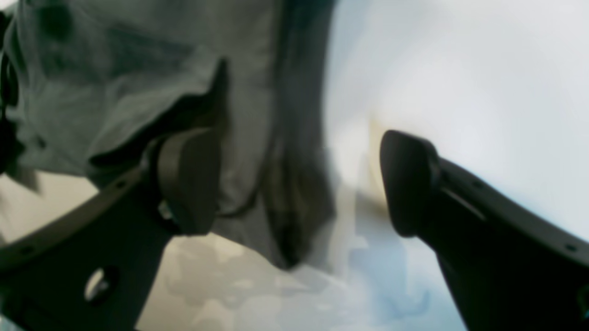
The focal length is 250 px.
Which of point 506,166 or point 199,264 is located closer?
point 506,166

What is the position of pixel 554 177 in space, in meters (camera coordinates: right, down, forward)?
(0.136, 0.006, 0.131)

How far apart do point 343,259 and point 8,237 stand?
0.373 m

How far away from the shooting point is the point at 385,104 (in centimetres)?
14.5

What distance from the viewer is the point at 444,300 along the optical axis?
160 mm

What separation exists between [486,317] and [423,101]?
0.364ft

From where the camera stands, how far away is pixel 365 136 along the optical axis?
0.497ft

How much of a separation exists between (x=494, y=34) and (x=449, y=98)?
0.035 meters

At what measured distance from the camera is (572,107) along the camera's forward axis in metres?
0.122

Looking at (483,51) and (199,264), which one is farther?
(199,264)

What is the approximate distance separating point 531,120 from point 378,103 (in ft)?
0.251

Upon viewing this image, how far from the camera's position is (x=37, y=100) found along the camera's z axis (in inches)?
6.46

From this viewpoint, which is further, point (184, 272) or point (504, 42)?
point (184, 272)

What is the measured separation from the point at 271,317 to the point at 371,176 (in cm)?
14.2

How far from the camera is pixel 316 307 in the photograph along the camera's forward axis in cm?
18.9

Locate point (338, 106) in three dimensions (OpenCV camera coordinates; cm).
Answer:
(2.6, -3.5, 15.0)

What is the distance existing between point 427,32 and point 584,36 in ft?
0.226

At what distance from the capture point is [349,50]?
0.470ft

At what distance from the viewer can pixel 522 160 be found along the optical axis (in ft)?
0.435

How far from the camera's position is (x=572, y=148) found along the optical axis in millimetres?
126

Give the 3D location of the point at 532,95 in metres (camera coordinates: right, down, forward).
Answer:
(0.120, -0.035, 0.126)
